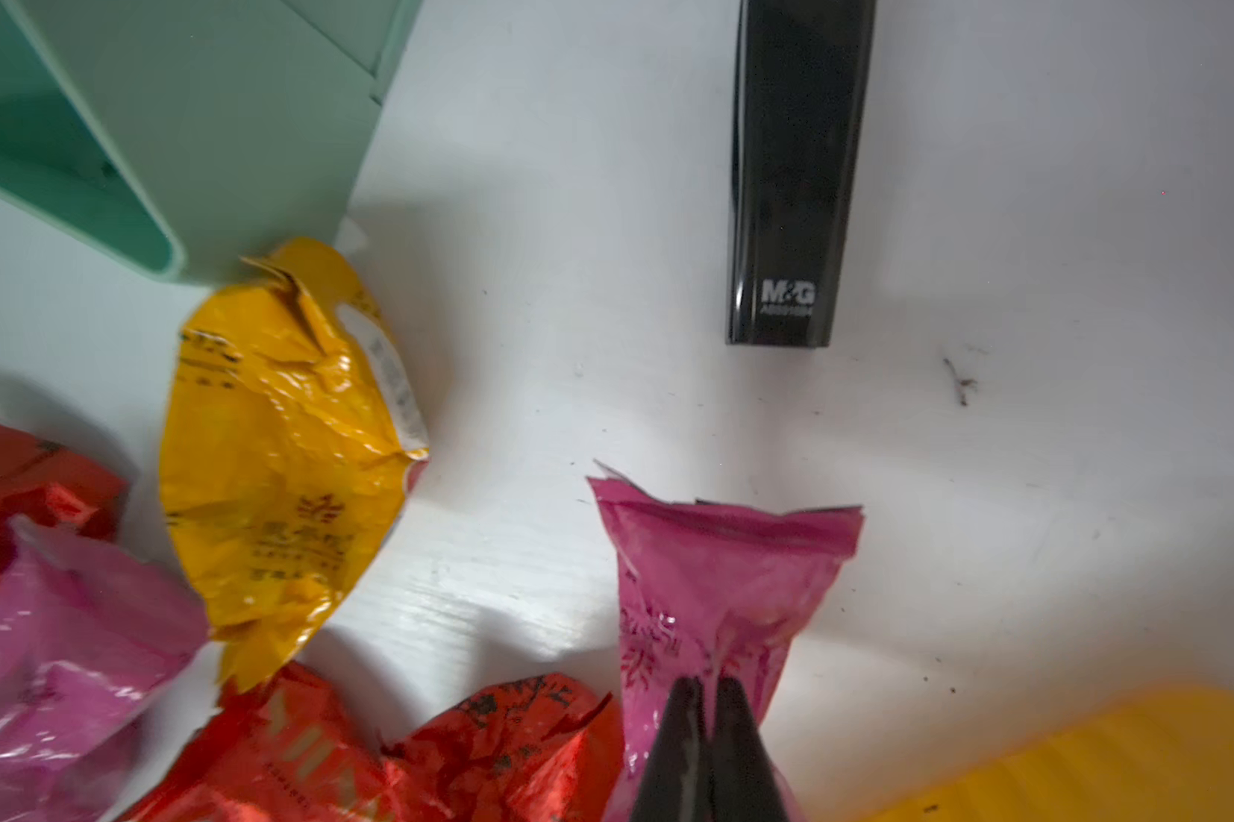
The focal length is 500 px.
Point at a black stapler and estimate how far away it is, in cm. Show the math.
Location: (796, 159)
Opposite edges: (731, 153), (856, 163)
Size in pixels = √((856 - 731)² + (163 - 153)²) = 125 px
Physical size ≈ 2.9 cm
Distance from the camera = focal length × physical size / size in pixels = 500 × 2.9 / 125 = 11.6 cm
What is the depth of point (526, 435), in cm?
16.3
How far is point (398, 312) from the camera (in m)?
0.16
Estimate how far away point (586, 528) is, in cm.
16.6
